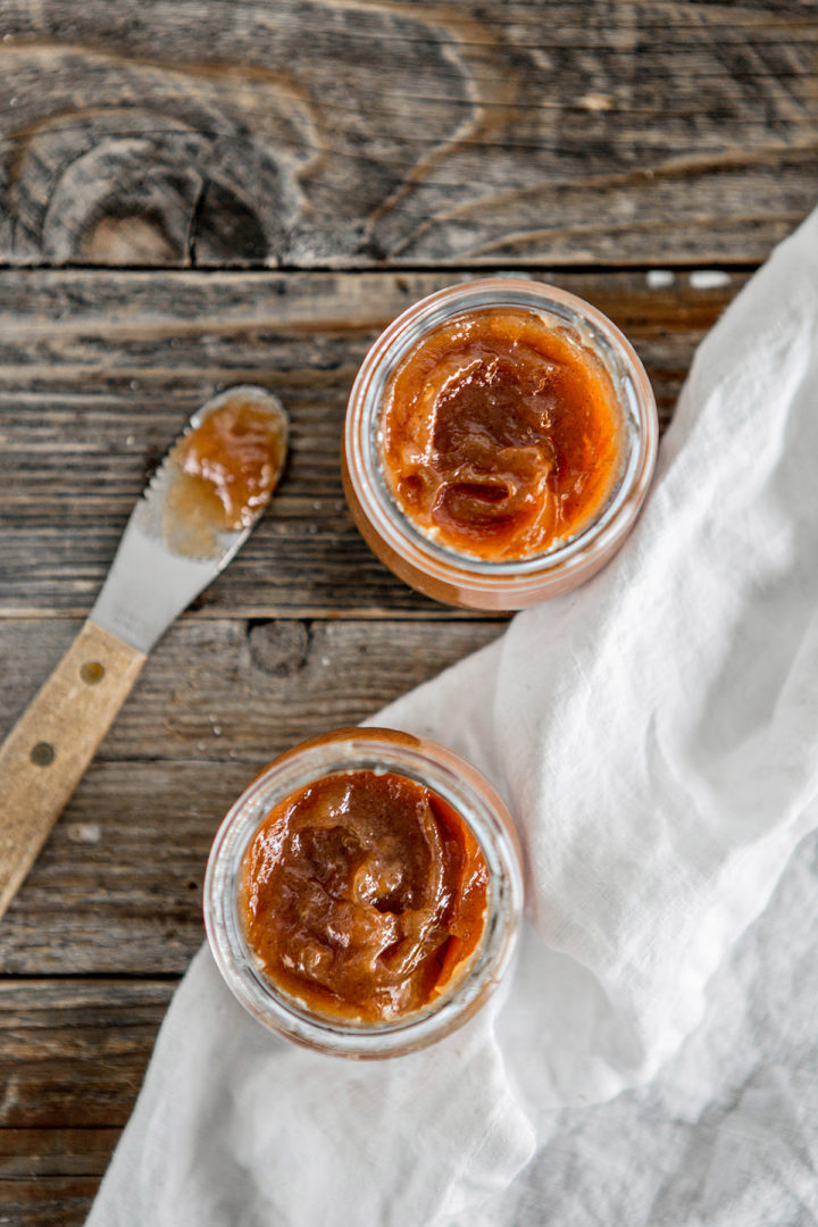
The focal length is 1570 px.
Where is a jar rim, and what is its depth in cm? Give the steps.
Position in the image: (442, 784)
Opposite edges: (294, 1040), (434, 742)
Span in pixels = √((434 - 294)² + (1040 - 742)²) = 329 px
Physical span ≈ 7.9 cm
Distance = focal length · physical span / span in pixels = 1570 · 7.9 / 329 = 37.7 cm
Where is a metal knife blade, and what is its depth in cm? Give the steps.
Position in the image: (159, 553)
Opposite edges: (118, 637), (260, 389)
Span in pixels = √((260 - 118)² + (637 - 389)²) = 286 px
Physical span ≈ 7.6 cm
Distance = focal length · physical span / span in pixels = 1570 · 7.6 / 286 = 41.7 cm
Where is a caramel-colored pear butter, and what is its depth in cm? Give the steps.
Position in the image: (499, 434)
Opposite edges: (499, 560), (502, 309)
Span in pixels = √((502 - 499)² + (560 - 309)²) = 251 px
Physical span ≈ 6.1 cm
Distance = focal length · physical span / span in pixels = 1570 · 6.1 / 251 = 38.2 cm
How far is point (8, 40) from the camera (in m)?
0.431
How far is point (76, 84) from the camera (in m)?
0.432
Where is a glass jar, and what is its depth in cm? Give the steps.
Position in the image: (462, 567)
Opposite edges: (435, 599), (566, 292)
Span in pixels = √((566 - 435)² + (599 - 292)²) = 334 px
Physical span ≈ 8.1 cm
Distance = focal length · physical span / span in pixels = 1570 · 8.1 / 334 = 38.1 cm
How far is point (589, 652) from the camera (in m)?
0.391
